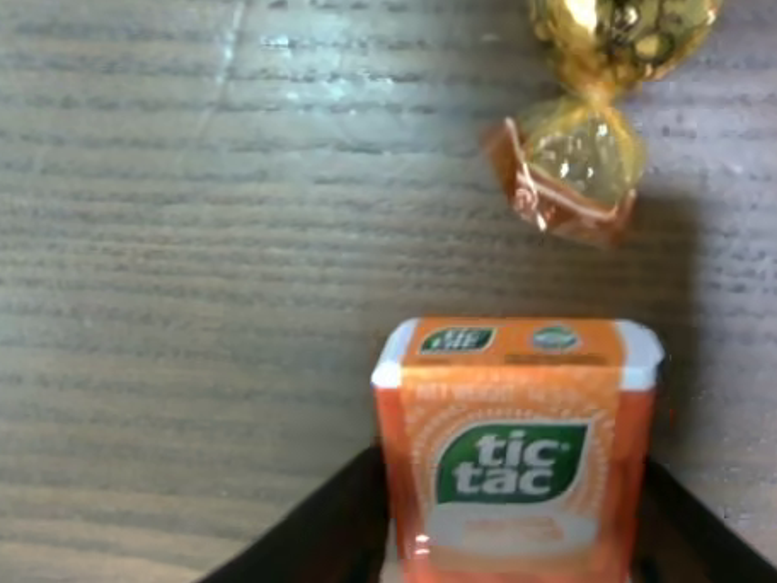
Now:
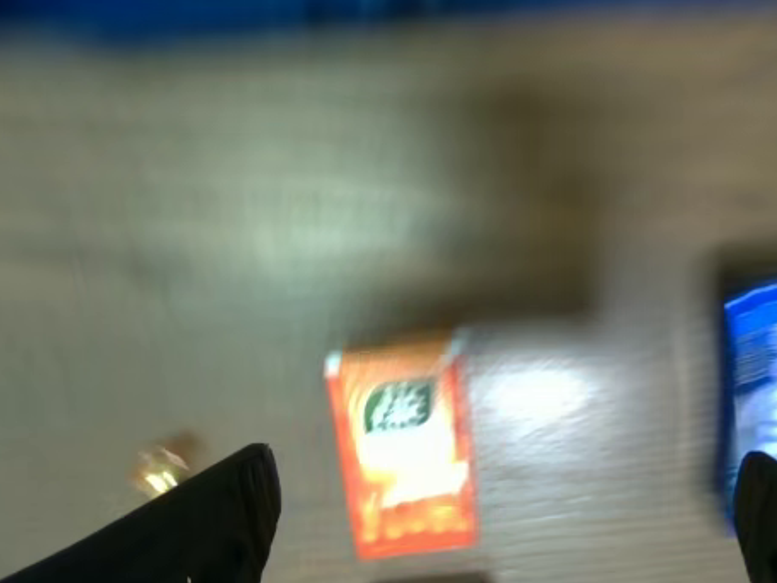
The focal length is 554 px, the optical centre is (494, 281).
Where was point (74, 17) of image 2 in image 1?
out of view
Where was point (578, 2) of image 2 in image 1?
out of view
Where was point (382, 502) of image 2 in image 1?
out of view
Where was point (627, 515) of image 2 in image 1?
out of view
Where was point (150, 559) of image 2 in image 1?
on the gripper
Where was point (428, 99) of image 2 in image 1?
out of view
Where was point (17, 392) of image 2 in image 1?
out of view
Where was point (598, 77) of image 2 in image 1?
out of view
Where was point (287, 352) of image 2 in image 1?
out of view
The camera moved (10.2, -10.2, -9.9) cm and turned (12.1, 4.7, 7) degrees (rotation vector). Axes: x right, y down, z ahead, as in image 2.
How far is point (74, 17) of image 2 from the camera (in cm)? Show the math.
Same point in image 1: out of view, so can't triangulate
Depth by eye ≈ 14.6 cm
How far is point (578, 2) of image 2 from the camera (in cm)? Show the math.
Same point in image 1: out of view, so can't triangulate
Depth by eye ≈ 15.7 cm
